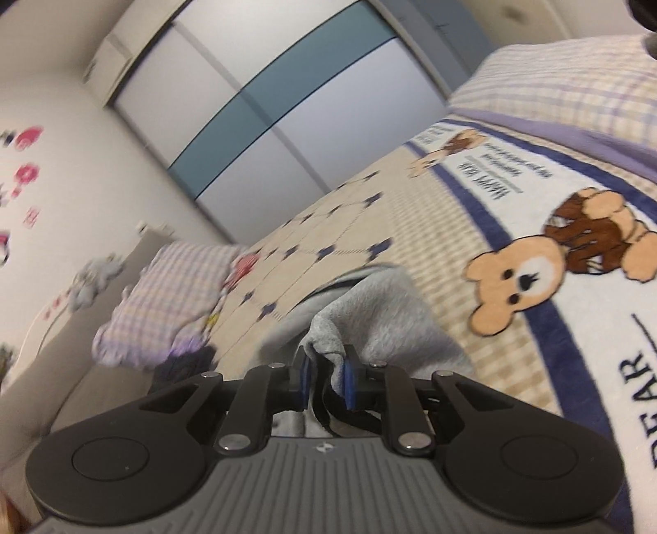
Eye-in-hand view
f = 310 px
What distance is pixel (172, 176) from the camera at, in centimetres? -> 184
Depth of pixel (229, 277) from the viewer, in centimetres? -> 117
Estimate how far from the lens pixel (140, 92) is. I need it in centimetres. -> 150
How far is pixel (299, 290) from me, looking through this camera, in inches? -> 27
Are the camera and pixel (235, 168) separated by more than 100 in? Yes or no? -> No.
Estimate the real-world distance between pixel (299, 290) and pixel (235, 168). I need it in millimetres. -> 1383
